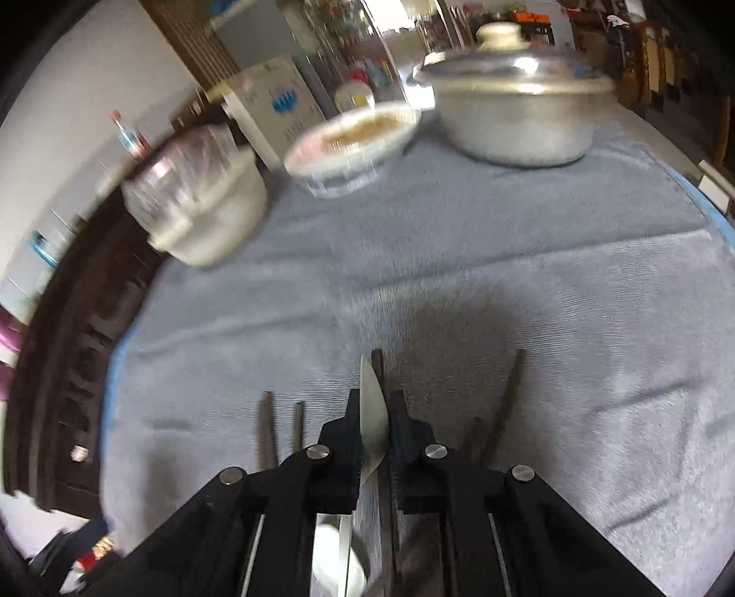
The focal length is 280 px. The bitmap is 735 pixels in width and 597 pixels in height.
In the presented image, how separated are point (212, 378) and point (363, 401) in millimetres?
180

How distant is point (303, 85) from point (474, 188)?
237.4 cm

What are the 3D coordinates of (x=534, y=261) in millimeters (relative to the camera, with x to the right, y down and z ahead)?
(109, -42, 165)

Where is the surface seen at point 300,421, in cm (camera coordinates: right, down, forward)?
(-4.6, 6.2, 16.9)

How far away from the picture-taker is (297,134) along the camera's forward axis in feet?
5.12

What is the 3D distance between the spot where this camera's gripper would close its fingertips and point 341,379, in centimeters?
5.0

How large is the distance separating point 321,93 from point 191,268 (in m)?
2.47

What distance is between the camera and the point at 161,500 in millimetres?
173

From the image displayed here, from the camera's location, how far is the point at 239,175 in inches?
10.28

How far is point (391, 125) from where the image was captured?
306mm

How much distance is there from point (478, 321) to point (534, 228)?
0.300 ft

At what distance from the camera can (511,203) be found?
0.20 metres

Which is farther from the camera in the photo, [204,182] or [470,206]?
[204,182]

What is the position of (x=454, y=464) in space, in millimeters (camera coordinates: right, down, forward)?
(24, 42, 73)

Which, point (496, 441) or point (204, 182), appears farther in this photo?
point (204, 182)

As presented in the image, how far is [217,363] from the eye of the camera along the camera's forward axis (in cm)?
22.8

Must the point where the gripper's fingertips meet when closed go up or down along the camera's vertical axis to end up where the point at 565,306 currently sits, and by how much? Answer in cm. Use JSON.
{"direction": "up", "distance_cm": 4.7}

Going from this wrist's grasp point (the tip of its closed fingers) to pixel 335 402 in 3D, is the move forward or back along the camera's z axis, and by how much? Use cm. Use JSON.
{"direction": "forward", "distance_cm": 3.8}

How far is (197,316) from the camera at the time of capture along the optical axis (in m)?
0.28

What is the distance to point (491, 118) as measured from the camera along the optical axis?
180 millimetres

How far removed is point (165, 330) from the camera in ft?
0.99

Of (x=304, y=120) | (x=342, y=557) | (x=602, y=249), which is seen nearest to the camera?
(x=342, y=557)

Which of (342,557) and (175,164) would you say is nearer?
(342,557)

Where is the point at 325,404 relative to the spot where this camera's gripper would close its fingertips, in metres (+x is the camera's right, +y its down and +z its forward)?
(-0.030, 0.014, 0.040)

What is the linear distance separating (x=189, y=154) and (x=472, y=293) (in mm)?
313

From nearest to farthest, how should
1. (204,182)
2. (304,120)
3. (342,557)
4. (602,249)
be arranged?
1. (342,557)
2. (602,249)
3. (204,182)
4. (304,120)

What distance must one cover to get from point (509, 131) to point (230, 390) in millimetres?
323
